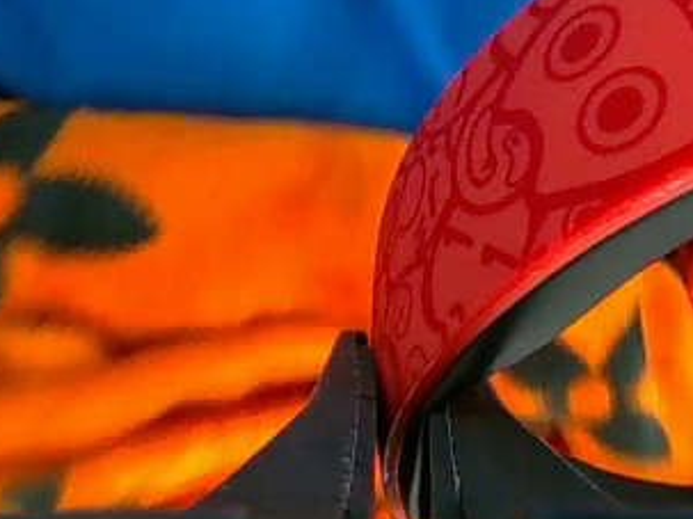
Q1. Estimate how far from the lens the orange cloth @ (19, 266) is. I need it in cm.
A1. 15.9 centimetres.

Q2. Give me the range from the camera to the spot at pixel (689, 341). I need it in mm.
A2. The depth is 200 millimetres.

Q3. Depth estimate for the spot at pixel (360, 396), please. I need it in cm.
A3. That's 11.7 centimetres.

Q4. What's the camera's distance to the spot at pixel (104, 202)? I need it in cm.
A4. Maybe 16.0 centimetres.

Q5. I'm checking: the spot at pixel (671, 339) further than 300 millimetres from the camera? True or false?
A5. False

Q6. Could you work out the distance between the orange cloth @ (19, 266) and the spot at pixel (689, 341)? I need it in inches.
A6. 5.6 inches

